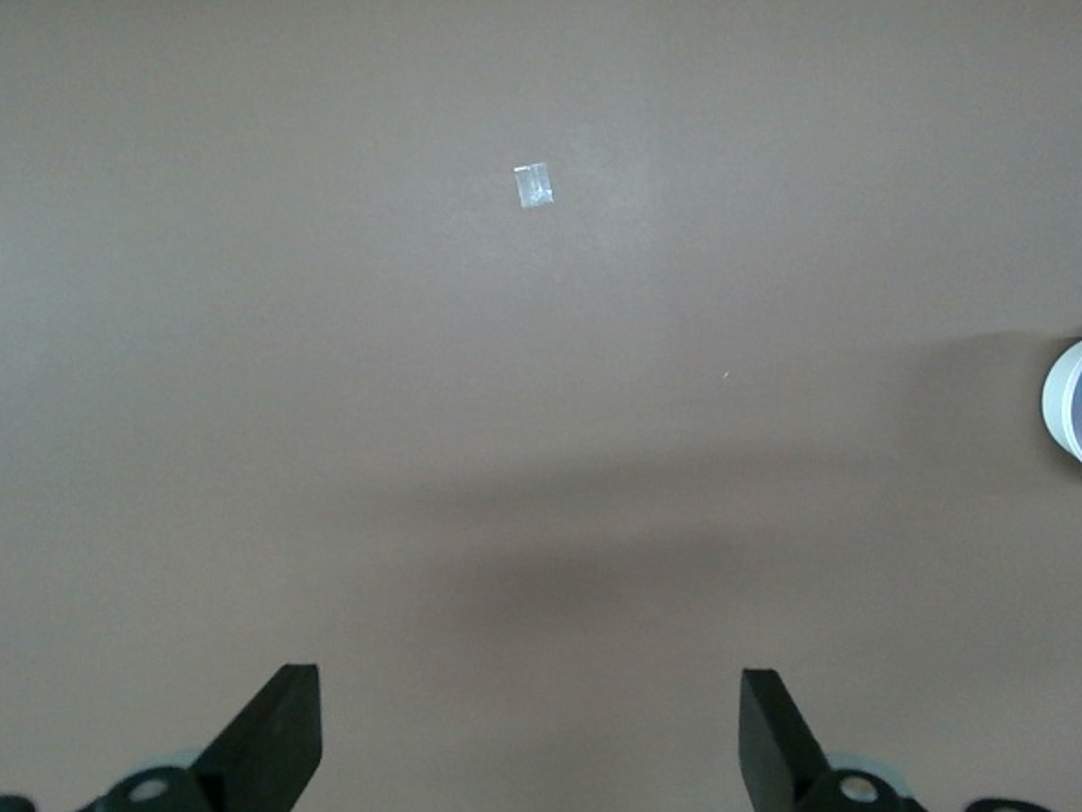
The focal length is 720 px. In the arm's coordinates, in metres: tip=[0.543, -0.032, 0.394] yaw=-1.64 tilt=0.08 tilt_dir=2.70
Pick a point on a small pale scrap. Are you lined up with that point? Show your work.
Small pale scrap: pixel (530, 188)
Where the gripper would land: (580, 409)
Gap right in the image ≈ -0.034 m
Gap up in the image ≈ 0.167 m
Image right, in the arm's axes = (cos(yaw), sin(yaw)) = (cos(-1.64), sin(-1.64)) = (-0.069, -0.998)
Image up, in the arm's axes = (-sin(yaw), cos(yaw)) = (0.998, -0.069)
Move = gap right × image right + gap up × image up = -0.034 × (-0.069, -0.998) + 0.167 × (0.998, -0.069) = (0.169, 0.022) m
Goal = tip + move = (0.543, -0.032) + (0.169, 0.022) = (0.712, -0.010) m
Distance to move = √(0.169² + 0.022²) = 0.170 m
Lined up (within 0.02 m)? 0.170 ≥ 0.02, so no
